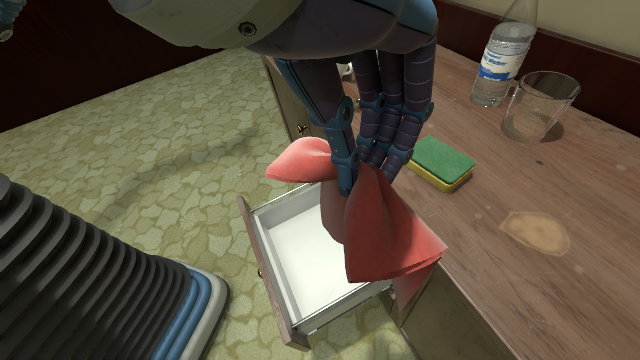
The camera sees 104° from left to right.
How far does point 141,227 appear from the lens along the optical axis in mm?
1496

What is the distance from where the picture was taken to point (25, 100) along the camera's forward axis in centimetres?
244.9

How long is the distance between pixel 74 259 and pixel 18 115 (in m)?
3.185

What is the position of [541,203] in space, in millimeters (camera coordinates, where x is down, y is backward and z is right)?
(35, -375, 332)

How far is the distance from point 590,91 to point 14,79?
3885 millimetres

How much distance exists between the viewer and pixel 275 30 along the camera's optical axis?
2.59 inches

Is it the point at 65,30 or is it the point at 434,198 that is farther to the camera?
the point at 65,30

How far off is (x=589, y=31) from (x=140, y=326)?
1.303 meters

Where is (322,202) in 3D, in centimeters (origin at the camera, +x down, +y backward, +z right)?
(2.9, -32.0, 0.3)

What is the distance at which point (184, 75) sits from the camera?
2670 mm

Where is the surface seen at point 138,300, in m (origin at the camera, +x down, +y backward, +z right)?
(0.367, -0.763, -0.553)

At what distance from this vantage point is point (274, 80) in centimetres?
99.9

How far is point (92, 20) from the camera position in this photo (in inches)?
89.94

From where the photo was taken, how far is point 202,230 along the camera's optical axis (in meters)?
1.412

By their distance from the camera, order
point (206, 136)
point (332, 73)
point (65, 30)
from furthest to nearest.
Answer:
point (65, 30), point (206, 136), point (332, 73)

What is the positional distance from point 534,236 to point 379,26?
0.411 metres

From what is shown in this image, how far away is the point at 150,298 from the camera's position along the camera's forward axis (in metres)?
0.804

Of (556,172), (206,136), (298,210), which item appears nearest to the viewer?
(556,172)

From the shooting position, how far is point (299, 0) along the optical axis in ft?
0.190

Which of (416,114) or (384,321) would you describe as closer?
(416,114)

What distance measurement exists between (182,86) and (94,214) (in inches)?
58.05

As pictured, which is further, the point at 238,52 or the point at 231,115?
the point at 238,52

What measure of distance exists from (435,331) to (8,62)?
3.732 meters
